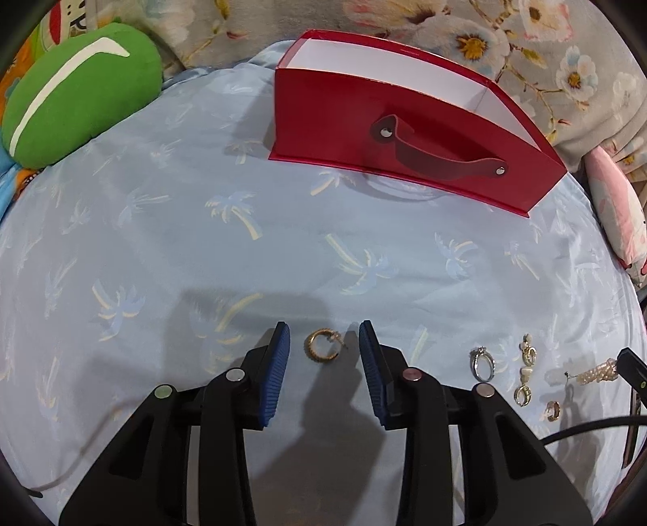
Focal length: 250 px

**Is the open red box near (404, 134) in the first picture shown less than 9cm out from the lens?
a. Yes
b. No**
b

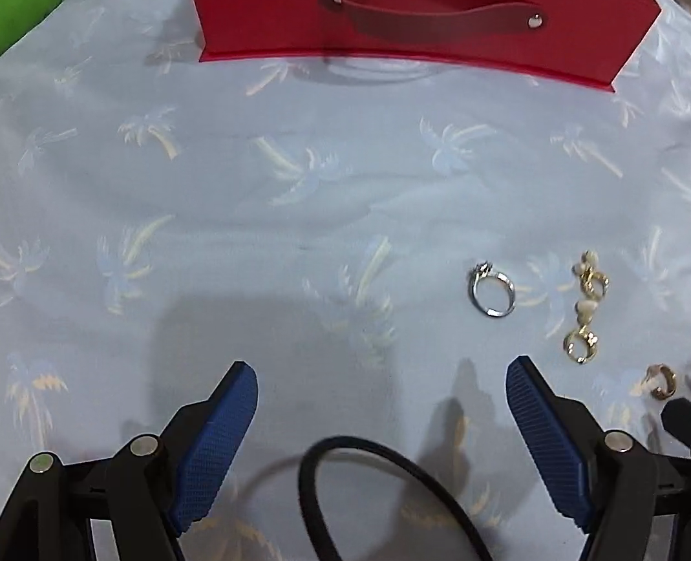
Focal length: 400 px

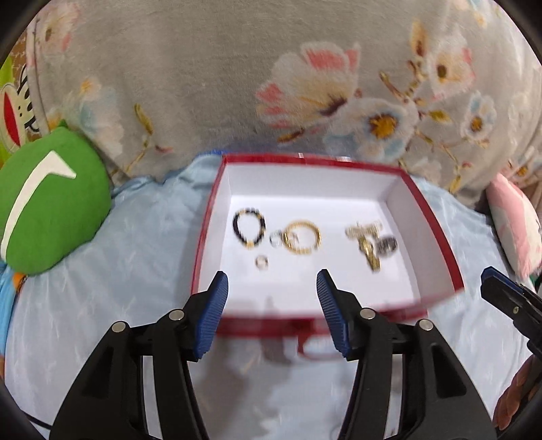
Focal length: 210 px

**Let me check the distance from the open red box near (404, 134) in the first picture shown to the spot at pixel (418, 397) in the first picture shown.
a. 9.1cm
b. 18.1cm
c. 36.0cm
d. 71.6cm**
b

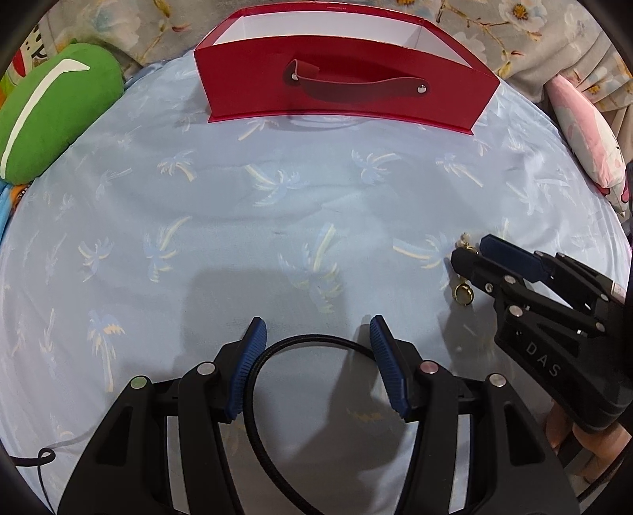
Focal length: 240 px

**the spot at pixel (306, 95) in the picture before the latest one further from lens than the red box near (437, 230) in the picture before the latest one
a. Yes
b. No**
a

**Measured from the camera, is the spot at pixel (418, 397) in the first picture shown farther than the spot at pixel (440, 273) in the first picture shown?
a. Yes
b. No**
b

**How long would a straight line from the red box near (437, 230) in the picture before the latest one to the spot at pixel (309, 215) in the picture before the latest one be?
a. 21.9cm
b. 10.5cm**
a

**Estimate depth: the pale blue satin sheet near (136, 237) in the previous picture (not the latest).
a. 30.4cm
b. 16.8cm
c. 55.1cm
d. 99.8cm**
a

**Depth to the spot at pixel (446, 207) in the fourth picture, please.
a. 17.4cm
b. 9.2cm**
a

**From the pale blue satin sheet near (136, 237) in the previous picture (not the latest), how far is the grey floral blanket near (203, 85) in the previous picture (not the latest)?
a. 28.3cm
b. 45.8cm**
a

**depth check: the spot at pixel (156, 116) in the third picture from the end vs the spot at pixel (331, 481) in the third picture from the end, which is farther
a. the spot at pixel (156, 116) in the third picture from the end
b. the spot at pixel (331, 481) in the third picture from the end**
a

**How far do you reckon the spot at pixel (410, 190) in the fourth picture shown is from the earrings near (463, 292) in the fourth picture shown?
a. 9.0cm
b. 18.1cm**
a

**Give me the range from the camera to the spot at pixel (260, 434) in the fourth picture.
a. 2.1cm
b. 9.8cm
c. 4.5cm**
b

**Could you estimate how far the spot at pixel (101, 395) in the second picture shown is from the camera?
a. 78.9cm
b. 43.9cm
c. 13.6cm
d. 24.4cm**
c

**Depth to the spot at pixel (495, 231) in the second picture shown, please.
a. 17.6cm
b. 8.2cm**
a

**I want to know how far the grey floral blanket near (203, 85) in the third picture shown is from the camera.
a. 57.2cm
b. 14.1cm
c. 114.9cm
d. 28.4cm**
d

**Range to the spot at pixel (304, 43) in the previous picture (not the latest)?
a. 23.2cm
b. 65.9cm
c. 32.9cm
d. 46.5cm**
a

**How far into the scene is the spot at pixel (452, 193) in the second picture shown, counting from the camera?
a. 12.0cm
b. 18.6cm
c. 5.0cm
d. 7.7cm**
b

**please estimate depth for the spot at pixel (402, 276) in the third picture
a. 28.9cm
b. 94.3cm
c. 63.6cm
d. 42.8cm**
a

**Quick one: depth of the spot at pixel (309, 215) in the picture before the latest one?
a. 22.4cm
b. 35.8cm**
b

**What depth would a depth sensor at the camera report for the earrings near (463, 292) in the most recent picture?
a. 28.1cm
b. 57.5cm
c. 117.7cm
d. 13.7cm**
d

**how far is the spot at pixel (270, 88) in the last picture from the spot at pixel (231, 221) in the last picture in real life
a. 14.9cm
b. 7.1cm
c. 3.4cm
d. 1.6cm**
a

